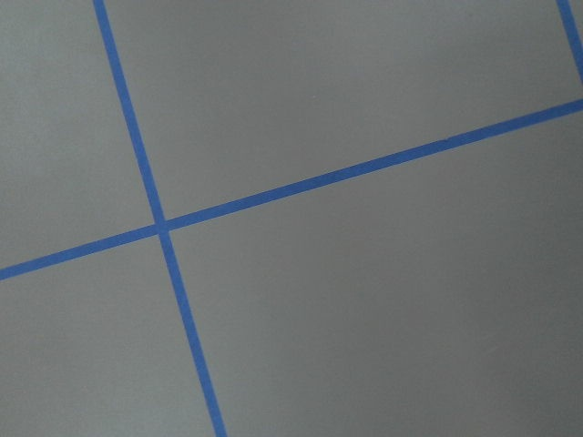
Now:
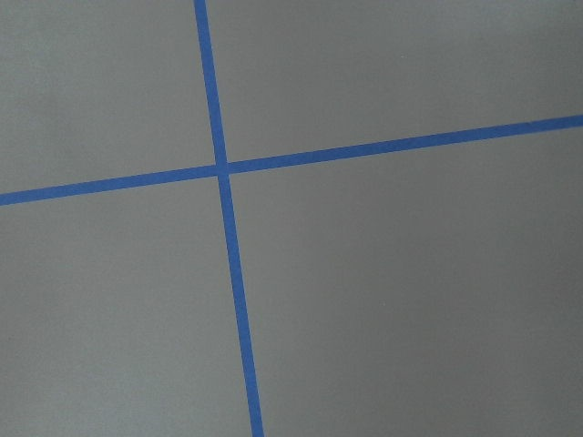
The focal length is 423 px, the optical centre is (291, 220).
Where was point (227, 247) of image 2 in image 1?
[176, 300]
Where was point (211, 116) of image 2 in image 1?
[144, 179]
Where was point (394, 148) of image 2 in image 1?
[320, 183]
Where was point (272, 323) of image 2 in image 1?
[230, 367]
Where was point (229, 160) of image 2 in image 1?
[167, 218]
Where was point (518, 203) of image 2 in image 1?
[447, 217]
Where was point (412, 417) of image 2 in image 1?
out of view
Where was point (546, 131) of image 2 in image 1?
[462, 145]
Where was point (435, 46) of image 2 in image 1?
[344, 82]
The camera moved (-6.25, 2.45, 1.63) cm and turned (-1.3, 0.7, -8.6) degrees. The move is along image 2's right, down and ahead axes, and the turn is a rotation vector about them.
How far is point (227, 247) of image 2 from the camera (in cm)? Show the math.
Match in image 1: (176, 300)
Lens distortion: small
Without the rotation = (176, 300) rotated by (1.3, -0.7, 8.6) degrees = (161, 272)
Shift in x = 161 − 227 = -66 px
Pixels from centre = 161 − 291 = -130 px
Depth = (focal length × move right − pixels from centre × move ahead) ÷ shift = (423 × (-6.25) − (-130) × 1.63) ÷ (-66) = (-2643.75 − (-211.9)) ÷ (-66) = -2431.85 ÷ (-66) = 36.8 cm
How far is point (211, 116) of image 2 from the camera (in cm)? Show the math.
Match in image 1: (144, 179)
Lens distortion: small
Without the rotation = (144, 179) rotated by (1.3, -0.7, 8.6) degrees = (146, 147)
Shift in x = 146 − 211 = -65 px
Pixels from centre = 146 − 291 = -145 px
Depth = (focal length × move right − pixels from centre × move ahead) ÷ shift = (423 × (-6.25) − (-145) × 1.63) ÷ (-65) = (-2643.75 − (-236.35)) ÷ (-65) = -2407.4 ÷ (-65) = 37.0 cm
